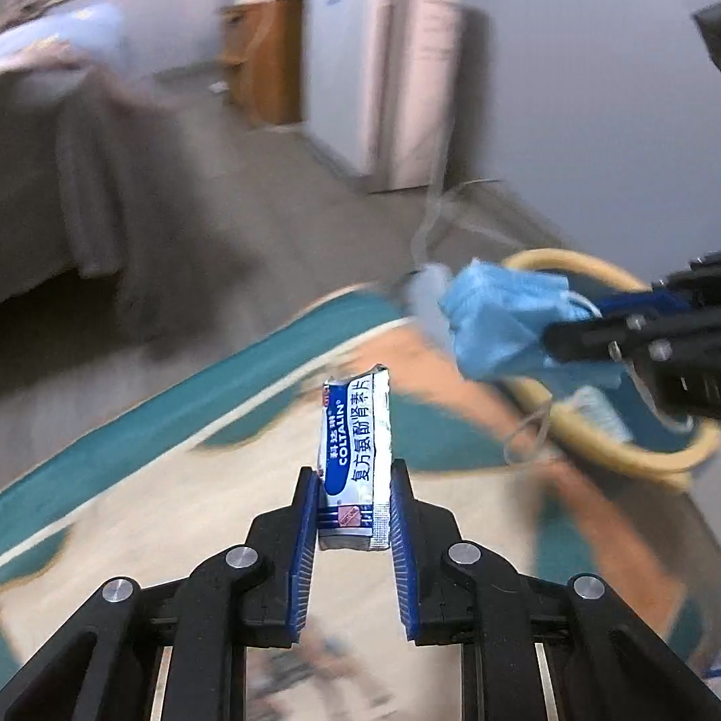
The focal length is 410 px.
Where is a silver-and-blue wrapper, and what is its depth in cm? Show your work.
Pixel: (356, 425)
Edge pixels: (319, 457), (391, 458)
Span in pixels = √((391 − 319)² + (458 − 457)²) = 72 px
True span ≈ 2.1 cm
Depth = focal length × true span ÷ span in pixels = 410 × 2.1 ÷ 72 = 12.0 cm
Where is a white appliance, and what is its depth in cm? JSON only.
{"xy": [382, 23], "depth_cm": 60.7}
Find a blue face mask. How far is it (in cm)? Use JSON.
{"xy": [497, 310], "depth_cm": 15.6}
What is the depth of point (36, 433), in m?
0.497
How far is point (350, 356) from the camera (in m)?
0.315
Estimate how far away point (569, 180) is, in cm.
69.1
